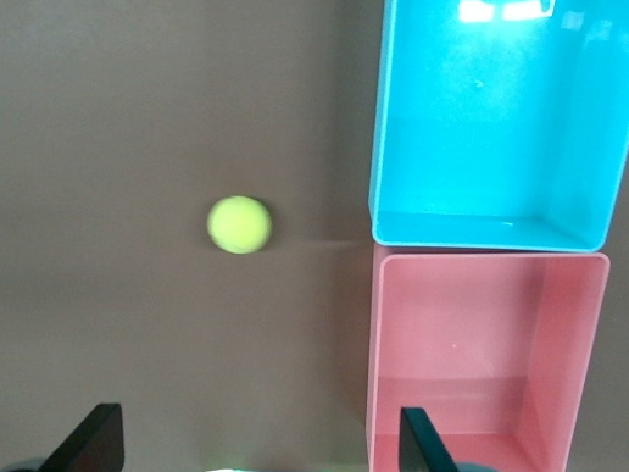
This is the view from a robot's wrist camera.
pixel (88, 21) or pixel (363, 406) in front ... Pixel (88, 21)
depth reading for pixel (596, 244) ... 49.4 centimetres
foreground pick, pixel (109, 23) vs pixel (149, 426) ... Pixel (109, 23)
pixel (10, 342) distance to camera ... 61.4 centimetres
